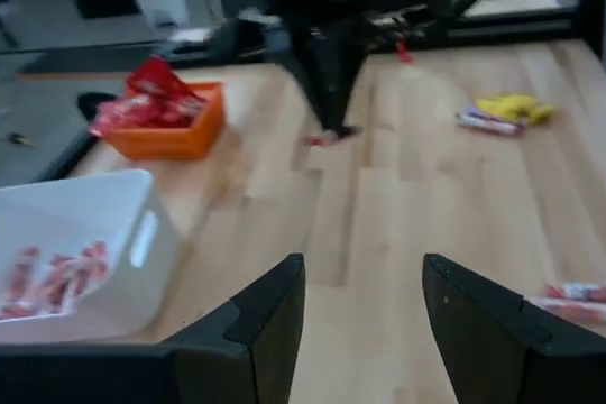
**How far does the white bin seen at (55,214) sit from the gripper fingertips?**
Roughly 41.0 centimetres.

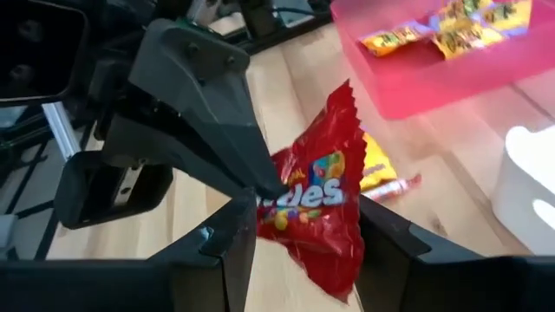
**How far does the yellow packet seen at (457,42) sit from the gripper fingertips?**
Roughly 32.3 centimetres.

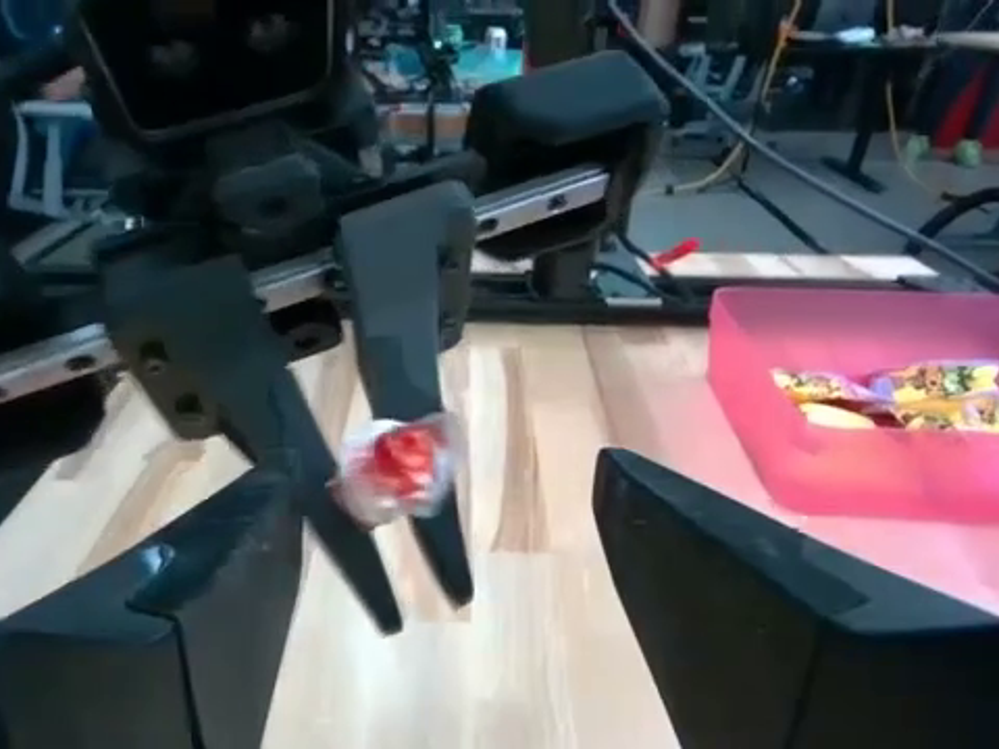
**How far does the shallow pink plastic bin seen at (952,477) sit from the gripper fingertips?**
Roughly 38.6 centimetres.

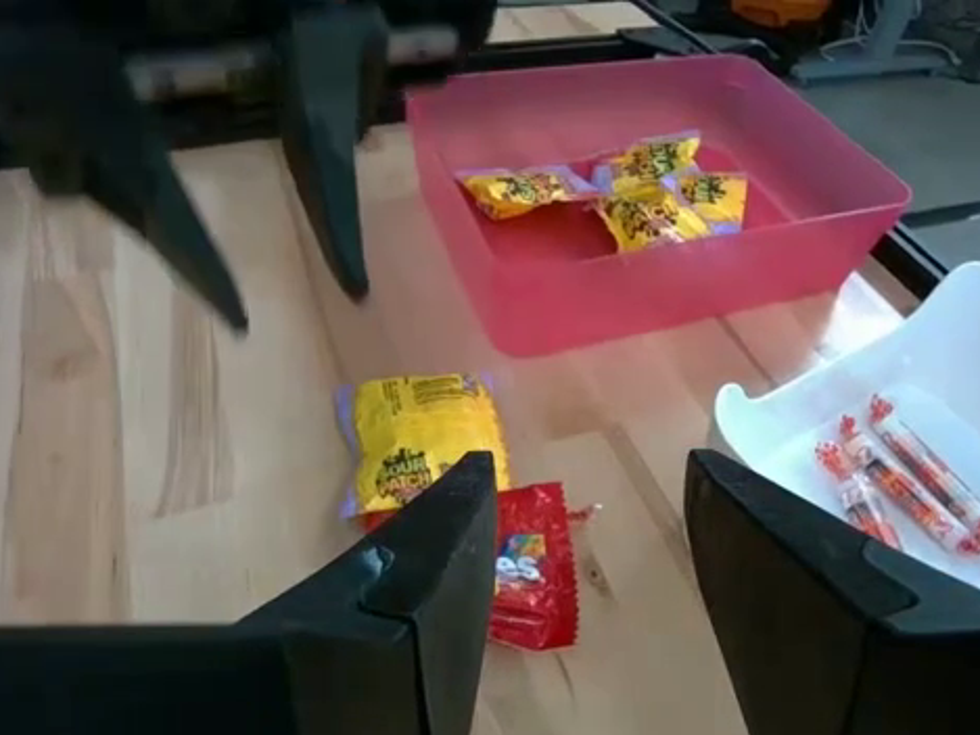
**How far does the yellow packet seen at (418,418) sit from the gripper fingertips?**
Roughly 20.4 centimetres.

